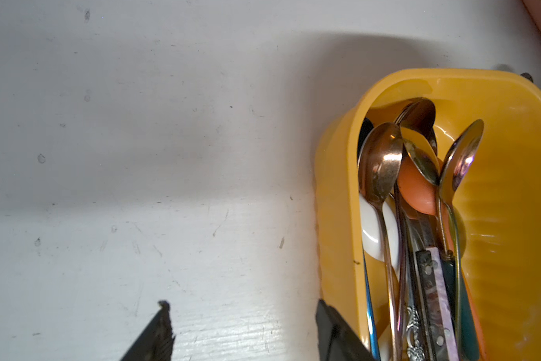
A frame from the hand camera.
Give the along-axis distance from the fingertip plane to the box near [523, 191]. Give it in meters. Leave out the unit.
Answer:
0.103
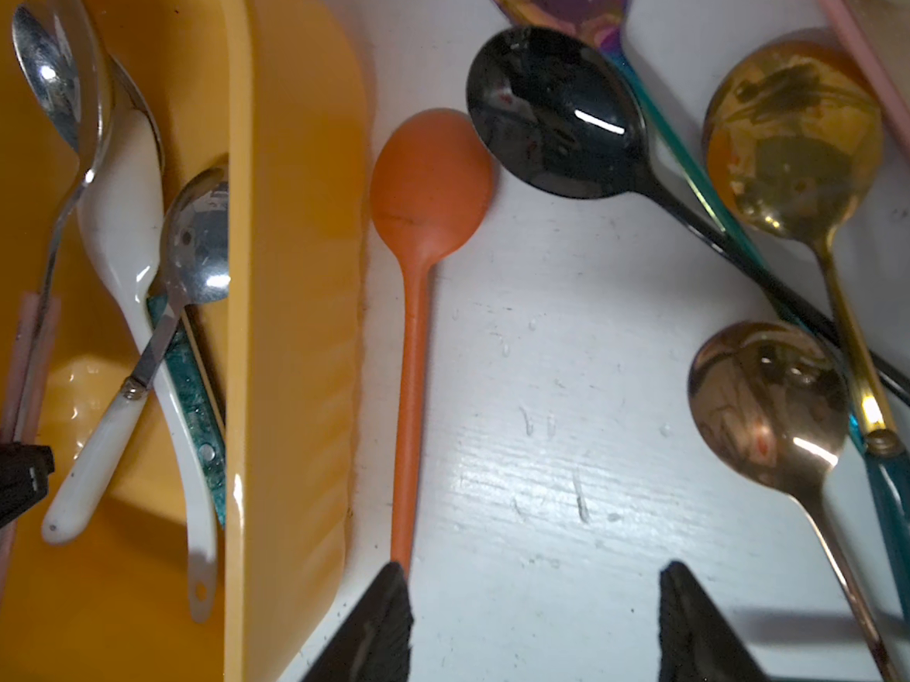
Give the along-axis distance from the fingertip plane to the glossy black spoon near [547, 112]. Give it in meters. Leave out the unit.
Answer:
0.077
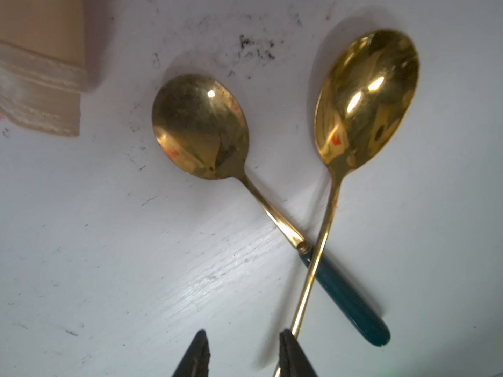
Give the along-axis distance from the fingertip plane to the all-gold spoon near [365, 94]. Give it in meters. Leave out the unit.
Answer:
0.046
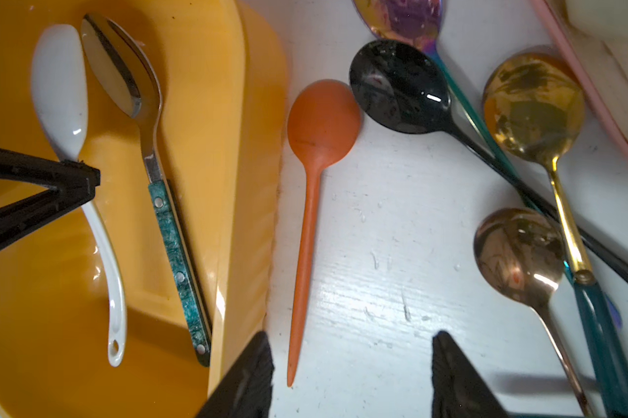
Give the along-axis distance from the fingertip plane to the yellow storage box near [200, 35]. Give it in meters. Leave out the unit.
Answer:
0.148
